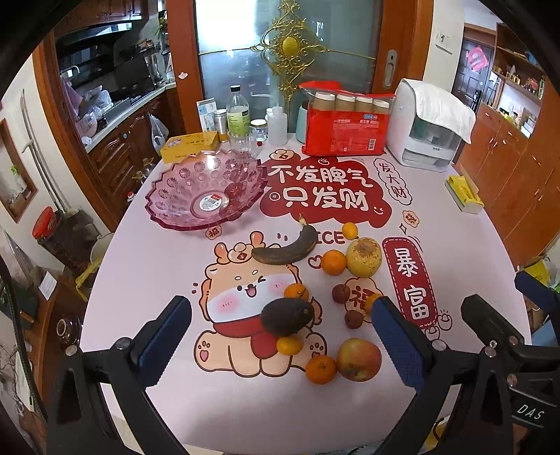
Operator: How far does the camera sit from the yellow pear located at (364, 257), in mm?
Robot: roughly 338 mm
Operator: How far does the camera sit from the cloth located at (439, 105), in mm?
Robot: roughly 411 mm
Operator: How far does the camera sit from the red apple located at (358, 358), in mm?
Robot: roughly 234 mm
